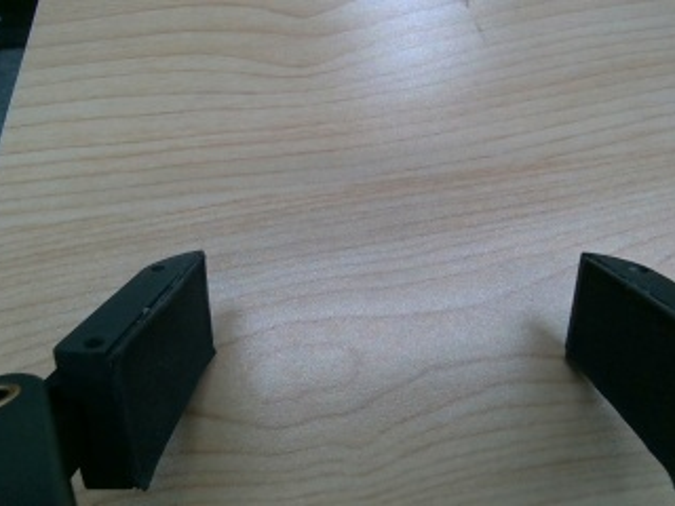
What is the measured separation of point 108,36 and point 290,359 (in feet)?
0.416

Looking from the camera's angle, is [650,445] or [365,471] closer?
[650,445]

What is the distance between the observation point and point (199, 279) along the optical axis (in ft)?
0.279

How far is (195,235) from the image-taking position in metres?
0.117

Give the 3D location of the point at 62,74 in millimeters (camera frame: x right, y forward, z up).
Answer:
(-86, 145, 56)

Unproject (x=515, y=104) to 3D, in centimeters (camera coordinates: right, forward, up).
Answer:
(5.3, 13.5, 4.4)

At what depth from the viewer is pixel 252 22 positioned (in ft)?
0.508

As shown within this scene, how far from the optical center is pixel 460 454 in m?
0.091

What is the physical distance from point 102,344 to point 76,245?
65 millimetres

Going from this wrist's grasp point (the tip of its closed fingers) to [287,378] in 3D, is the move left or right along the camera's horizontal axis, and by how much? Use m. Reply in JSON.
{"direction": "left", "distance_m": 0.024}

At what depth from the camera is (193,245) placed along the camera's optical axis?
116 mm

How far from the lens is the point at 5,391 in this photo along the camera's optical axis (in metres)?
0.064

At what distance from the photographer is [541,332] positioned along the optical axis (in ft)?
0.336

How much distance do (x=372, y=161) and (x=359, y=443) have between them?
0.073m

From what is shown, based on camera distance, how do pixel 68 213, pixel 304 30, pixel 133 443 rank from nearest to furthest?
pixel 133 443
pixel 68 213
pixel 304 30

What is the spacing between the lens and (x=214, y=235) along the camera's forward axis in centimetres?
11.7

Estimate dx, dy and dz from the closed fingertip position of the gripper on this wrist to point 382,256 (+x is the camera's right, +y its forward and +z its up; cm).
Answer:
(-0.2, 0.0, 0.7)

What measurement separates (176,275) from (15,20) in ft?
4.884

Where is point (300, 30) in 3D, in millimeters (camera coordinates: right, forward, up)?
(-12, 152, 74)

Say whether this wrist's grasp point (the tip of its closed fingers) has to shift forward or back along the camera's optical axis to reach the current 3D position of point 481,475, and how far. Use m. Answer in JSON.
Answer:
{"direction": "back", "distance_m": 0.024}

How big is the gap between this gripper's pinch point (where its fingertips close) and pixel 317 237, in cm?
2.1

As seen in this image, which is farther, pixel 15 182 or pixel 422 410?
pixel 15 182

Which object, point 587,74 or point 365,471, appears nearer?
point 365,471

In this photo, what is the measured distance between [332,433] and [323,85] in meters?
0.100

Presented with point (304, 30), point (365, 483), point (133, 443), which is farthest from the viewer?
point (304, 30)

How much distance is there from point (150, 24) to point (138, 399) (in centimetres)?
13.7

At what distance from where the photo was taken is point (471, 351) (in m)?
0.101
